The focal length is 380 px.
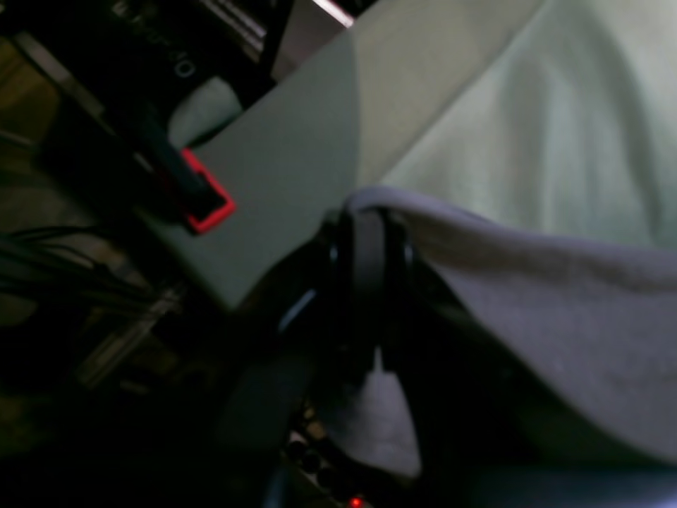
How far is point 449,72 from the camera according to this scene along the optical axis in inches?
11.53

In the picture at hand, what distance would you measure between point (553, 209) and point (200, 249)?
241 millimetres

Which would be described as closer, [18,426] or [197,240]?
[197,240]

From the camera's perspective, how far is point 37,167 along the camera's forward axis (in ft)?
3.973

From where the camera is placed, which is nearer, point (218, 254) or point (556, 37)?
point (218, 254)

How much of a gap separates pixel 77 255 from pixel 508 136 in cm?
122.3

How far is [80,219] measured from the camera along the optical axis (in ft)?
3.822

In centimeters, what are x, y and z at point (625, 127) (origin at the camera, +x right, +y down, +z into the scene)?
(21.7, -9.5, 27.9)

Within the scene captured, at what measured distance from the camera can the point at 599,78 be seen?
0.290 m

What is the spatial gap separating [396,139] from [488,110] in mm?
75

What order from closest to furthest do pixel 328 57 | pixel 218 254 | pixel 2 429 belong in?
pixel 218 254 < pixel 328 57 < pixel 2 429

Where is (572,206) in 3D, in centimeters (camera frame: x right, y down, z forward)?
(16.5, -3.3, 26.2)

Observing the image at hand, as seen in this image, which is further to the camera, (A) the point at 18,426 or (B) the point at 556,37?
(A) the point at 18,426

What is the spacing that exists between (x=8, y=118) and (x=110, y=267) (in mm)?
639

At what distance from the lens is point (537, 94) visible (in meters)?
0.287

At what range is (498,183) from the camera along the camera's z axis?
267 millimetres

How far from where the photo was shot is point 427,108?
0.284m

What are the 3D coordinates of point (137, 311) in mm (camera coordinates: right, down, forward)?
(-484, 140, 944)

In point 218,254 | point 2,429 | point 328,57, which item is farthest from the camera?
point 2,429

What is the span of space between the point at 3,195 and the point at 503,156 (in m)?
1.451

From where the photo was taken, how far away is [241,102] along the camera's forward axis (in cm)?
30.1

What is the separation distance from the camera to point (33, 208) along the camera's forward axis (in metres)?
1.173

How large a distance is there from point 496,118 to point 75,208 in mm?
1272
